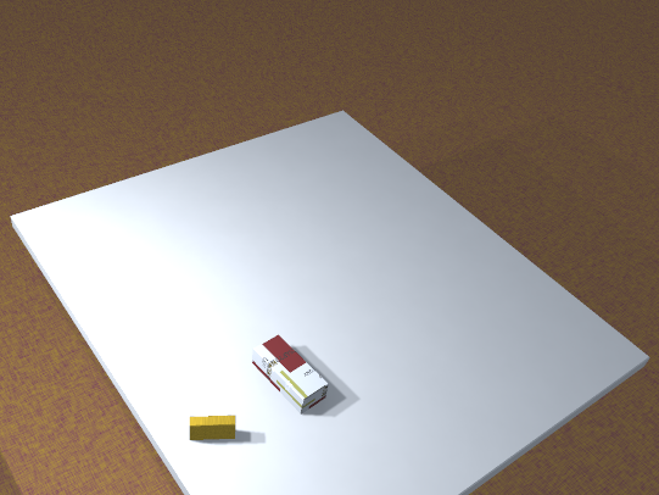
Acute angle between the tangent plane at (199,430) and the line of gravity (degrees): 2
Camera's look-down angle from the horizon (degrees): 42
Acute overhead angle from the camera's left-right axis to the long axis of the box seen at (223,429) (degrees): 8
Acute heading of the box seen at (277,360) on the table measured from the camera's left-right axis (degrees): 48
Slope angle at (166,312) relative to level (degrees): 0
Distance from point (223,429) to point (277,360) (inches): 5.8
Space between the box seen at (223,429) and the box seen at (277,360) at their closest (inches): 3.9
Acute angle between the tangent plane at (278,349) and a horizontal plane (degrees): 0
